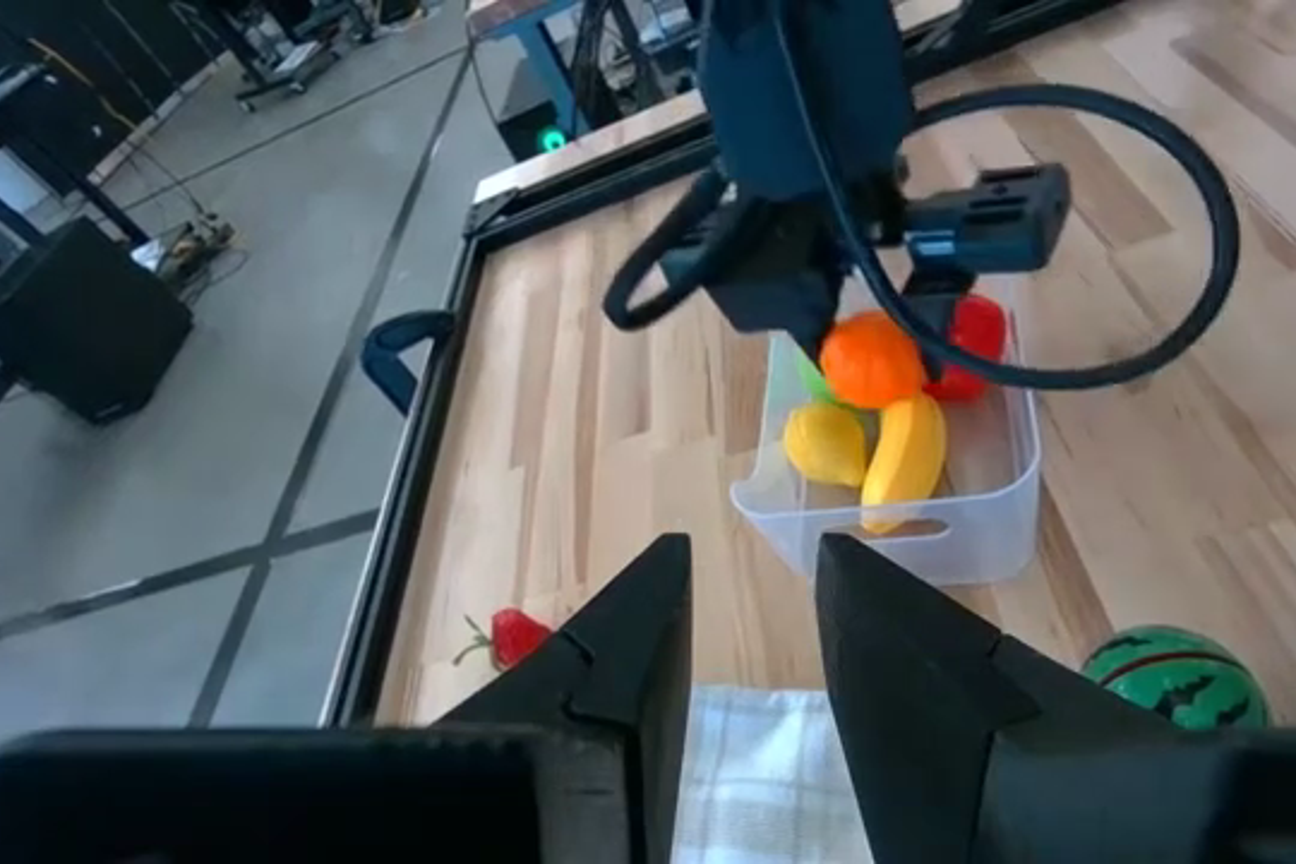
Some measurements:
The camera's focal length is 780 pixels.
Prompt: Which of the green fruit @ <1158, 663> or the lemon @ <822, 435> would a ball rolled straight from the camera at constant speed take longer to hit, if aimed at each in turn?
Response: The lemon

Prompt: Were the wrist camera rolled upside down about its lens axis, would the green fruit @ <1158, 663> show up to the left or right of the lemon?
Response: Left

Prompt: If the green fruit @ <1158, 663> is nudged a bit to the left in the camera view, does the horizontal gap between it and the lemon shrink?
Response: Yes

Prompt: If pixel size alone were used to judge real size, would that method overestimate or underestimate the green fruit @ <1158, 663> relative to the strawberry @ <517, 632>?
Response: Overestimate

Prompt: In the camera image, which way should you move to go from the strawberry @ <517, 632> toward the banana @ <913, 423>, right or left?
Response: Right

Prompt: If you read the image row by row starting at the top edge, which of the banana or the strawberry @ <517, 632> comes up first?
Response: The banana

